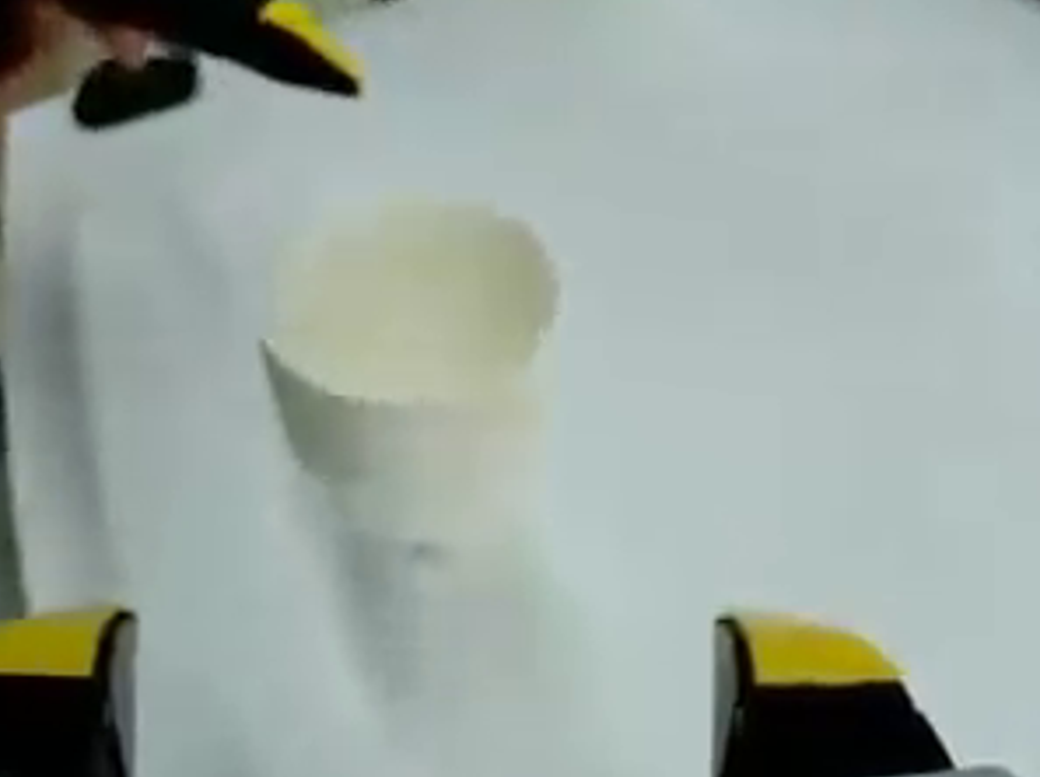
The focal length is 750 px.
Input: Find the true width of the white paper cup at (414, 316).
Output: From the image, the width of the white paper cup at (414, 316) is estimated at 5.9 cm.
